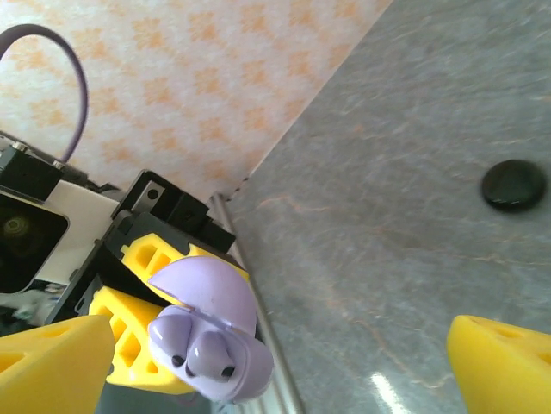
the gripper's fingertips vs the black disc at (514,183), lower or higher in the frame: lower
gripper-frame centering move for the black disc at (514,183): 20.1 cm right, 3.6 cm down
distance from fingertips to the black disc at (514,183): 28.3 cm
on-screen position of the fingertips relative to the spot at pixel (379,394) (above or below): above
